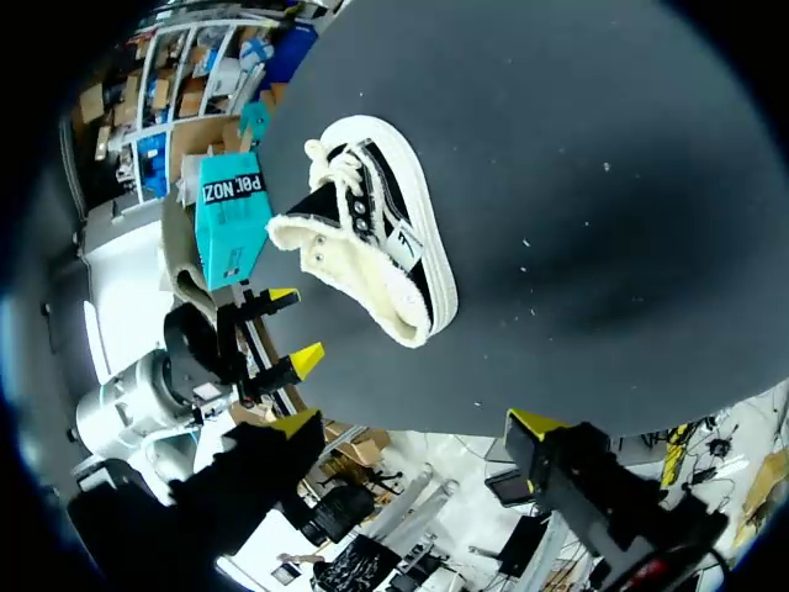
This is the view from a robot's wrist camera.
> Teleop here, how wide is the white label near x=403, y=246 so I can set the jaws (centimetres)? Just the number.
3.2
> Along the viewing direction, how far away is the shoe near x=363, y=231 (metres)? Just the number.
0.189
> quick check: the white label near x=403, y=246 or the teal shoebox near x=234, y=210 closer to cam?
white label
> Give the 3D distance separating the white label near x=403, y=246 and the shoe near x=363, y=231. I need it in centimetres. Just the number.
3.9
